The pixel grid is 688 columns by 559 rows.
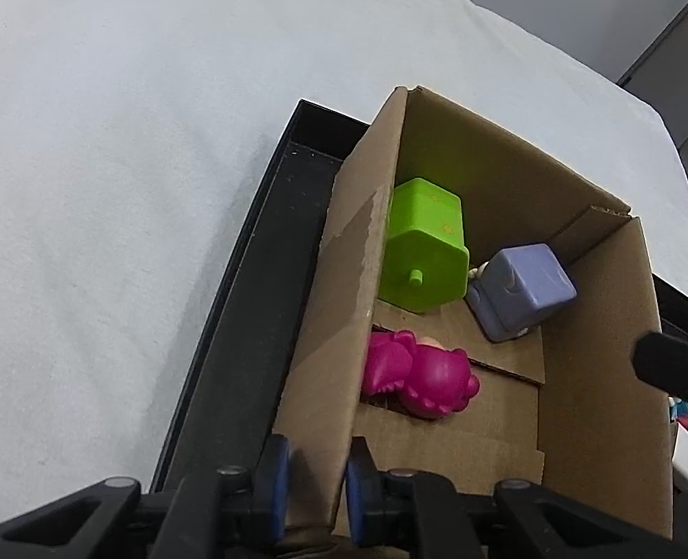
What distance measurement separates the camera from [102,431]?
6.90 inches

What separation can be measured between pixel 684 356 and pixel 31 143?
300 millimetres

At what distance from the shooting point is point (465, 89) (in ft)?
1.379

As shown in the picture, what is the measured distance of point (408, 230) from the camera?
21.7cm

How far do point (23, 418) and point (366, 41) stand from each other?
0.378m

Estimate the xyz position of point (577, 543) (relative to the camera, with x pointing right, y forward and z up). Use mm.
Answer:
(42, 75, -45)

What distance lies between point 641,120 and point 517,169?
1.520 feet

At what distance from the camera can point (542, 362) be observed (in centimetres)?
26.2

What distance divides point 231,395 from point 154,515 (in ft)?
0.408

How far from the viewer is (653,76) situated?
1289 millimetres

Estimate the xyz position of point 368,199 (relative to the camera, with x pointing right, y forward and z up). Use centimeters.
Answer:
(0.9, 18.0, 2.8)

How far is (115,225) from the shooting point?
0.227m

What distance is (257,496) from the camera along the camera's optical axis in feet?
0.302

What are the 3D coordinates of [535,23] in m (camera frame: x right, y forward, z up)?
(0.585, 1.355, 0.786)

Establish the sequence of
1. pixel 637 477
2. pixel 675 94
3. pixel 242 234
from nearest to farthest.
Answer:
pixel 637 477
pixel 242 234
pixel 675 94

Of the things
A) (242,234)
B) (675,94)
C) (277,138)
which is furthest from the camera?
(675,94)

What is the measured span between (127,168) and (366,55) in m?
0.229

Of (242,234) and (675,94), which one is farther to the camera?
(675,94)

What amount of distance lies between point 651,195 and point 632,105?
0.611ft

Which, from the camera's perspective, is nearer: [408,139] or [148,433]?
[148,433]

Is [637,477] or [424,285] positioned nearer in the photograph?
[637,477]

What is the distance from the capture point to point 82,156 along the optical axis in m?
0.243

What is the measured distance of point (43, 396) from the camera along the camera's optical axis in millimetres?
173
